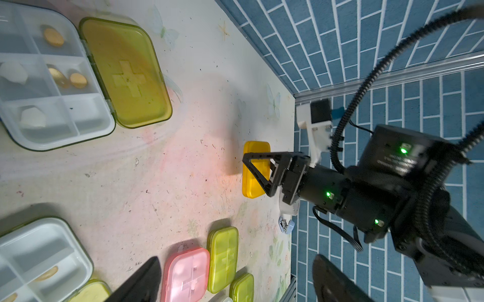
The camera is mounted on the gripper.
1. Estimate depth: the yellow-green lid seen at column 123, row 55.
The yellow-green lid seen at column 123, row 55 sits about 18.9 centimetres away.
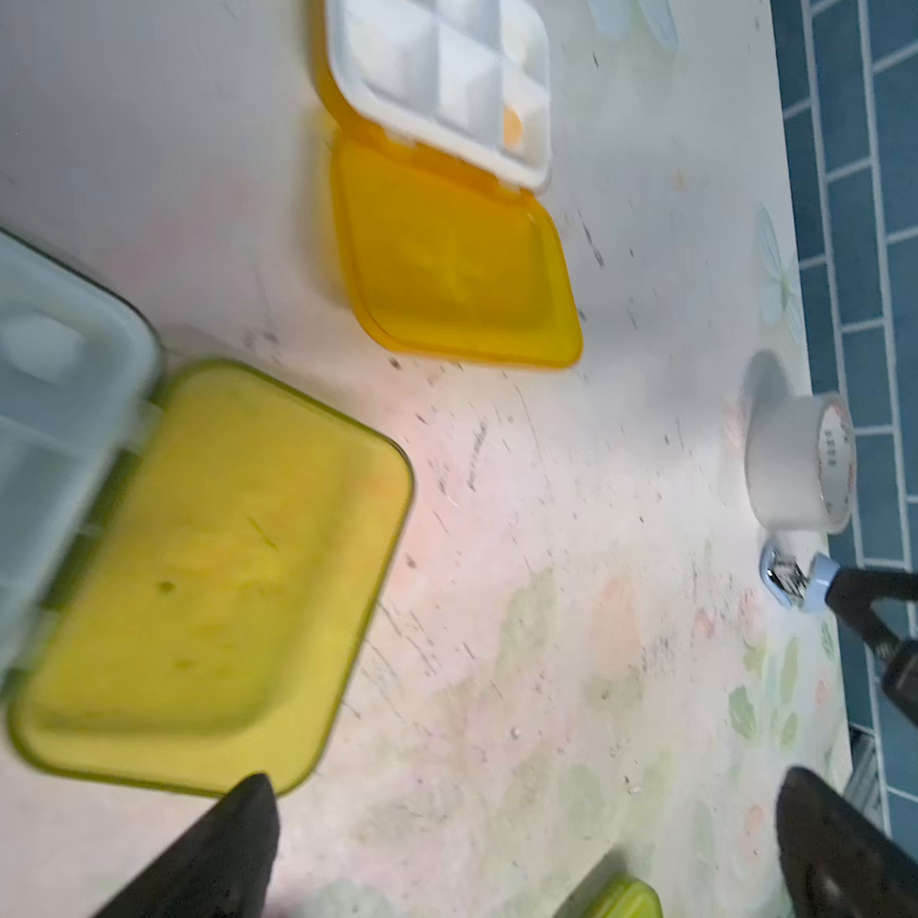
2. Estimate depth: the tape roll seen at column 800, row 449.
The tape roll seen at column 800, row 449 sits about 35.0 centimetres away.
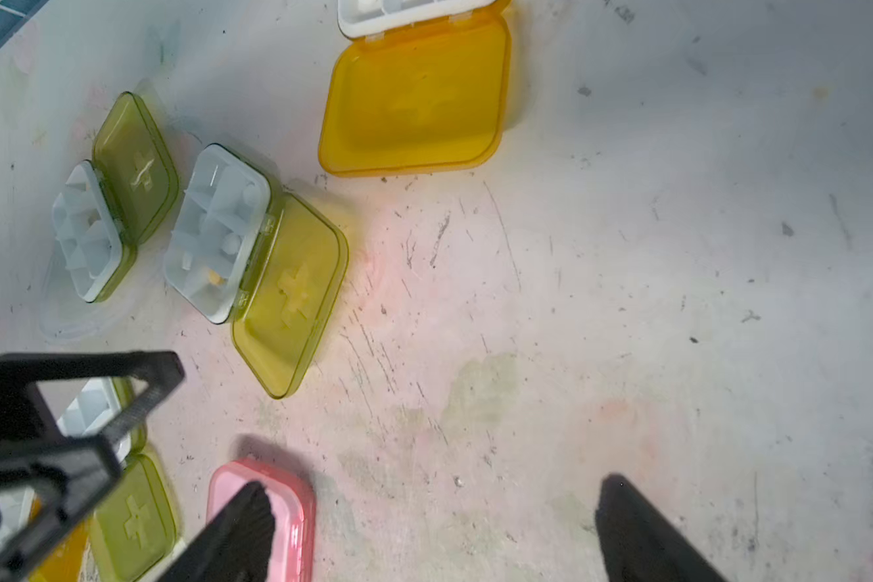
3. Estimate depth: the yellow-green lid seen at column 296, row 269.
The yellow-green lid seen at column 296, row 269 sits about 26.4 centimetres away.
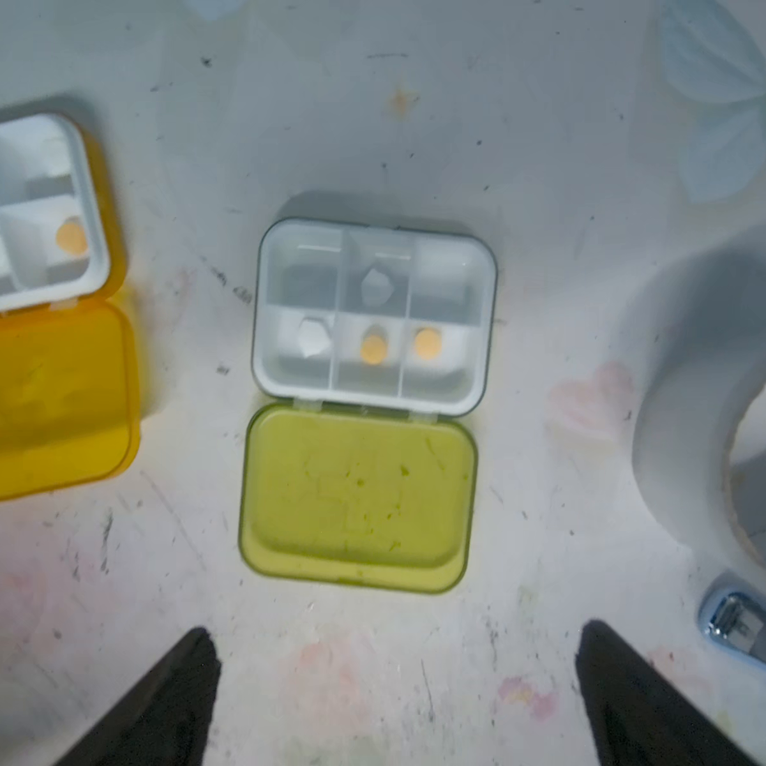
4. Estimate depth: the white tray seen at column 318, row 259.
The white tray seen at column 318, row 259 sits about 18.0 centimetres away.
